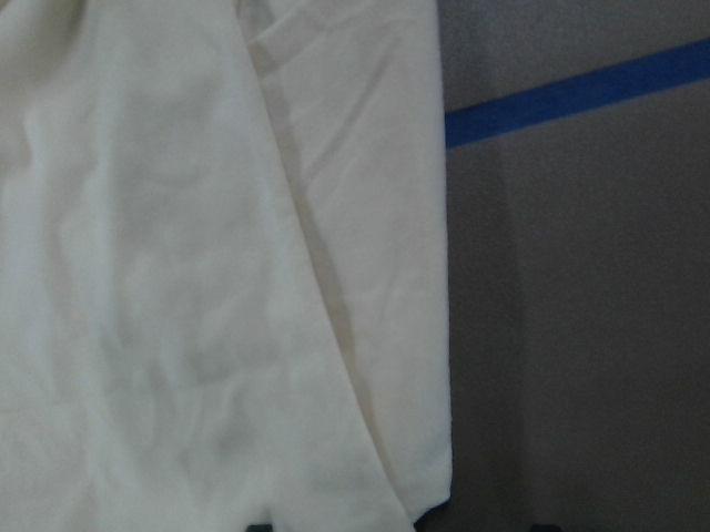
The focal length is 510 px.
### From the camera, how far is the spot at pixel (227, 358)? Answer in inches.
6.4in

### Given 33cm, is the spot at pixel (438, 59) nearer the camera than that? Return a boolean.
true

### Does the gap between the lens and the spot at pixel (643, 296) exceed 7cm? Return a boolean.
true

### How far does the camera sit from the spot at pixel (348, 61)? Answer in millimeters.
149mm

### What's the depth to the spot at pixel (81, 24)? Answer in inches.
6.7in

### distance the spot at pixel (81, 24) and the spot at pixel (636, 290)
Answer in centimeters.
19.0cm

